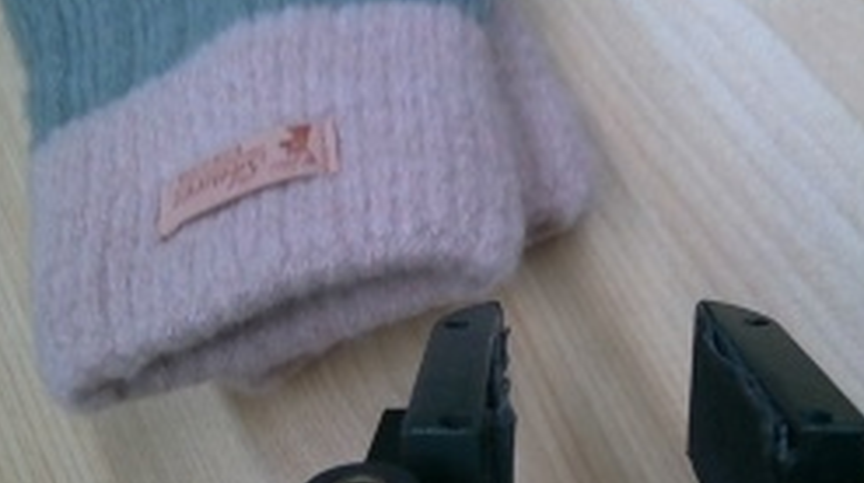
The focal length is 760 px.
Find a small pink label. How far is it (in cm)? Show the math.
Position in the image: (285, 155)
Edge pixels: (163, 205), (332, 138)
Span in pixels = sqrt((332 - 163)^2 + (205 - 138)^2) = 182 px
Real span: about 3.0 cm
Depth = focal length * real span / span in pixels = 760 * 3.0 / 182 = 12.5 cm
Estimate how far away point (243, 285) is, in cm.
11.5
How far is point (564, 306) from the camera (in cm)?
14.7
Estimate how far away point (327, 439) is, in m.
0.145
